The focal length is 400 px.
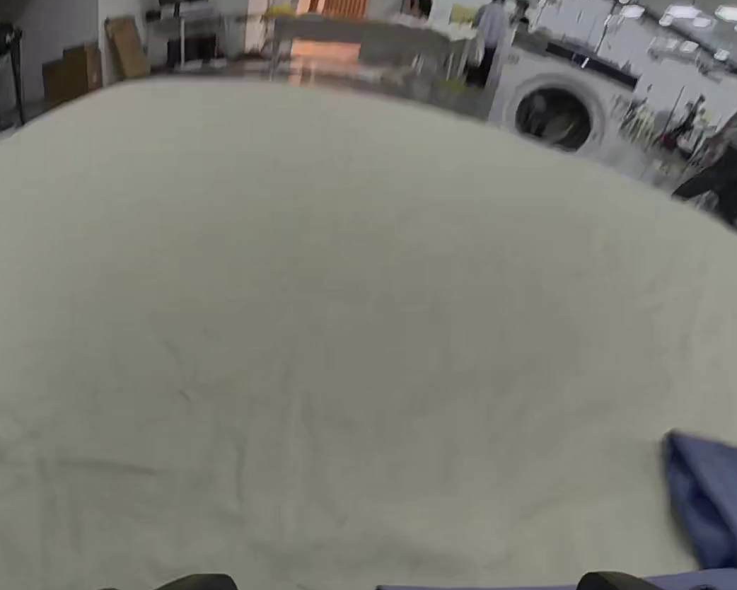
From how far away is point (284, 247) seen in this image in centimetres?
27.9

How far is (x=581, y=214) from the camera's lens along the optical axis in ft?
1.395

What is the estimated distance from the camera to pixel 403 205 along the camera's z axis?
1.160 feet

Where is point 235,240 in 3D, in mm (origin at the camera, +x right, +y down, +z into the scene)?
(-95, -42, 281)

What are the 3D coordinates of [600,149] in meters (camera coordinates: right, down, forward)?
(1.054, -0.749, 1.643)

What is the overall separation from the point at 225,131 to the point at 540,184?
1.327 ft

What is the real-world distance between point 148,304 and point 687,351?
15.64 inches

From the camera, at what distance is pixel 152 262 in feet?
0.842

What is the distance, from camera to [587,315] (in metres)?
0.267

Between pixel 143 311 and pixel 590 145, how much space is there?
1.985 m

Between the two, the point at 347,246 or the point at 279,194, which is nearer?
the point at 347,246

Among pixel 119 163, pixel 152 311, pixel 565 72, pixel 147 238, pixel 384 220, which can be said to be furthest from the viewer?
pixel 565 72

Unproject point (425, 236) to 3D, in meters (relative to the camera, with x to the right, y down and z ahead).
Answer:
(0.044, -0.047, 0.314)

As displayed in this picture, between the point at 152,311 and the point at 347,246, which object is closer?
the point at 152,311

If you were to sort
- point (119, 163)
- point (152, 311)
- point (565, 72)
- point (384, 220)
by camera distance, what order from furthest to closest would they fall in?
point (565, 72) → point (119, 163) → point (384, 220) → point (152, 311)

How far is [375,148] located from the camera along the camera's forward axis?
47.4 cm

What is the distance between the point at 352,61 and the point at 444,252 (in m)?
5.937

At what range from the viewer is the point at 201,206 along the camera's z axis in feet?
1.048

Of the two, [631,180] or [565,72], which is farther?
[565,72]

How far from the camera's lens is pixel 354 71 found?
4.879 metres

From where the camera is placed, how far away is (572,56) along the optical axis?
4.710 feet

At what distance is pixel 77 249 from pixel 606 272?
0.444 m

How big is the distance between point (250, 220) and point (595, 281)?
0.284m
